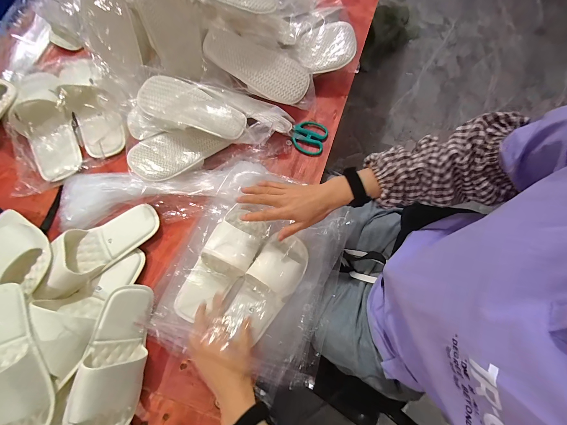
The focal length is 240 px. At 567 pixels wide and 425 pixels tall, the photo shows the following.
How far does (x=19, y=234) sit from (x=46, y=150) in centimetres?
20.2

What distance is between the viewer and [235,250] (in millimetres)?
452

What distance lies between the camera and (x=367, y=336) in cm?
42.9

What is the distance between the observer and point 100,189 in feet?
1.66

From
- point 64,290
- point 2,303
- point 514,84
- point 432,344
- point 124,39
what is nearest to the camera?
point 432,344

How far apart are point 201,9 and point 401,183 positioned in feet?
1.74

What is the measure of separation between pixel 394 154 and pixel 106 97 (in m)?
0.61

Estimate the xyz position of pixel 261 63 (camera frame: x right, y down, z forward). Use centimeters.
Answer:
(-5.0, -33.4, 54.0)

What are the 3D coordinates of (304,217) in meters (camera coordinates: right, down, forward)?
(0.037, 0.008, 0.424)

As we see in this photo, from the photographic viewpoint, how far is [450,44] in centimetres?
134.3

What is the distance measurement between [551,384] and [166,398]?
52.8cm

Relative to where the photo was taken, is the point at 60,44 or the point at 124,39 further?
the point at 60,44

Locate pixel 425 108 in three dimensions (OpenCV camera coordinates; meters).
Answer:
(0.696, -0.511, 1.183)

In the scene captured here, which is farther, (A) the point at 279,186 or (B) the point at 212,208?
(B) the point at 212,208

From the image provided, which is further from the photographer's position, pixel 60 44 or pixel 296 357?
pixel 60 44

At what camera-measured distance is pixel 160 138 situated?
50.0 centimetres

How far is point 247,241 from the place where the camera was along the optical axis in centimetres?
46.8

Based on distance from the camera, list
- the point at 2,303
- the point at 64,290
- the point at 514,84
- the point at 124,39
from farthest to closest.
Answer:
the point at 514,84, the point at 124,39, the point at 64,290, the point at 2,303

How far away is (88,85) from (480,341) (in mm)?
784

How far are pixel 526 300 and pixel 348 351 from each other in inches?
13.15

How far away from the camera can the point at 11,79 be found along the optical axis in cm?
56.8

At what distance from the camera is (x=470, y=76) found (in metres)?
1.31

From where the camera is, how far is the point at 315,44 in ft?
1.91
